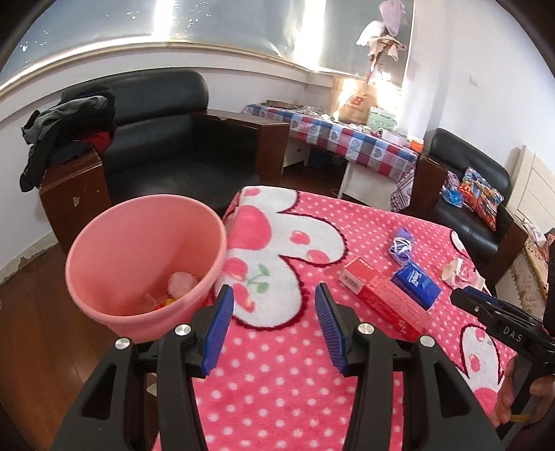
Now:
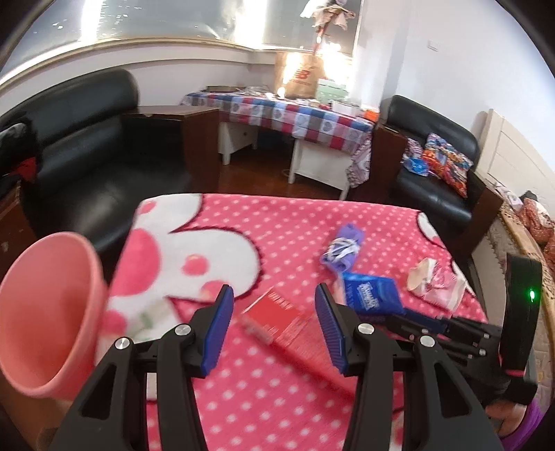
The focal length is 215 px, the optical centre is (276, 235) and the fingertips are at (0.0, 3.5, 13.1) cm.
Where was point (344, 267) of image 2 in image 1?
[405, 258]
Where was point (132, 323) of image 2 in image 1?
[252, 270]
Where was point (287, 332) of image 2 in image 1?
[371, 283]
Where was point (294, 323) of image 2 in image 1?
[375, 278]
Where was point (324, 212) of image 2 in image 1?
[385, 218]
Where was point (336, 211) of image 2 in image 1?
[393, 219]
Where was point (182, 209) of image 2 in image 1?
[283, 198]
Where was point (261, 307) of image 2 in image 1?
[354, 265]
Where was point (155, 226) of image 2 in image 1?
[263, 206]
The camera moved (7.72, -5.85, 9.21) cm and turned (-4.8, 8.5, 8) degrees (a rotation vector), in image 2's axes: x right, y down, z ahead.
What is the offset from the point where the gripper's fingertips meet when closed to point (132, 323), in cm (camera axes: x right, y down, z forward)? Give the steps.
Match in image 1: (252, 270)
Lens distortion: too large to triangulate
Depth by eye ~ 16.0 cm
Right of the camera ~ -13.9 cm
Down from the camera ~ 8.5 cm
From the fingertips = (right, down, depth) - fingertips = (-13.9, 8.5, 16.0) - (0.0, 3.5, 13.1) = (-13.9, 5.0, 2.9) cm
Would the fingertips close on that exact spot? no
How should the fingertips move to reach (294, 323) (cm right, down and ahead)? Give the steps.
Match in image 1: (375, 278)
Lens distortion: small
Corrected for the turn = (375, 278) rotated by (4.8, -8.5, -8) degrees = (341, 247)
Disparity in y = 247 - 323 = -76 px
Pixels from centre = 247 - 235 = 12 px
Depth = (focal length * move down - pixels from centre * move ahead) / disparity = (215 * (-5.85) - 12 * 9.21) / (-76) = (-1257.75 - 110.52) / (-76) = -1368.27 / (-76) = 18.0 cm
Right of the camera ~ 1.7 cm
Down from the camera ~ 7.8 cm
From the fingertips = (right, down, depth) - fingertips = (1.7, 7.8, 18.0) - (0.0, 3.5, 13.1) = (1.7, 4.3, 4.9) cm
Would the fingertips close on that exact spot? no
